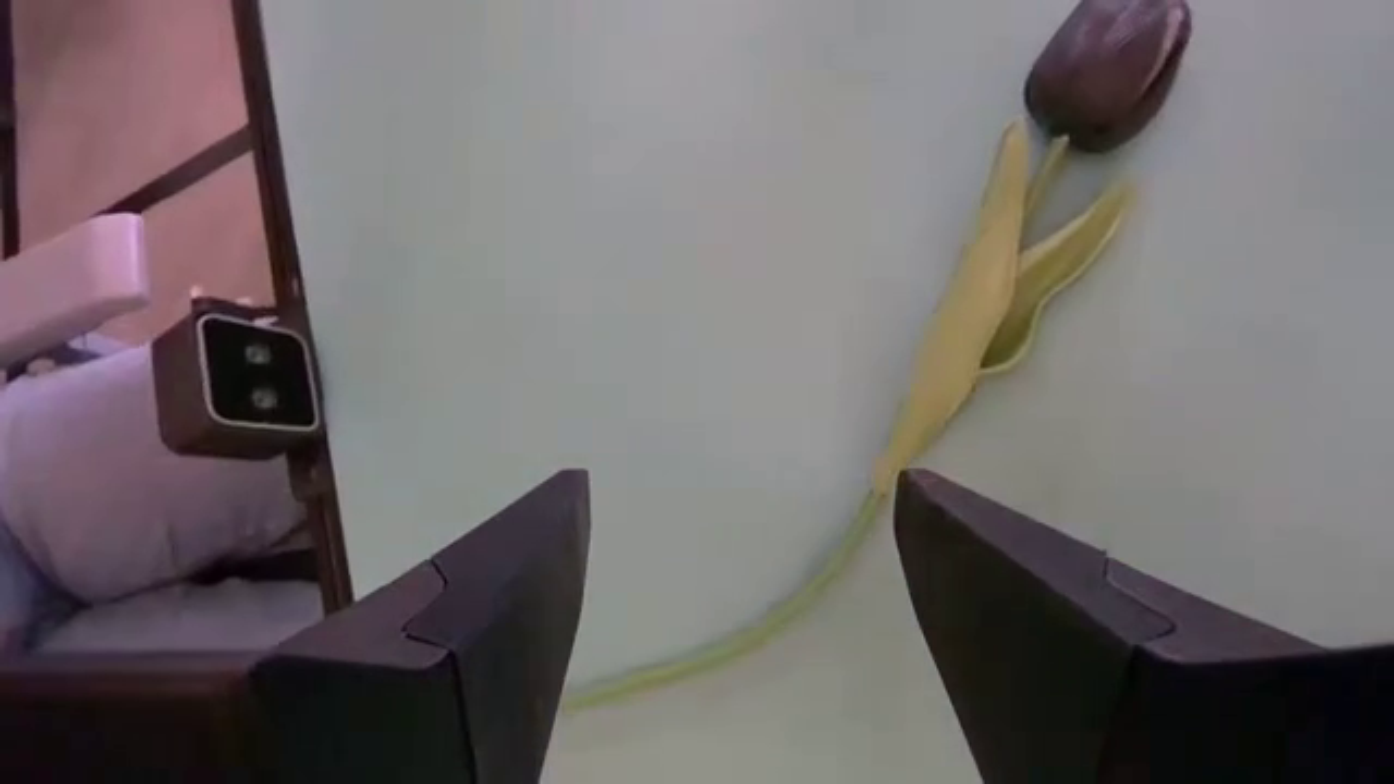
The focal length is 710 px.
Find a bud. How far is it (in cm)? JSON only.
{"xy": [1107, 70], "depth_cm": 17.7}
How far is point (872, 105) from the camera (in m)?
0.227
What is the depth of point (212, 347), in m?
0.243
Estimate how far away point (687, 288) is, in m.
0.237
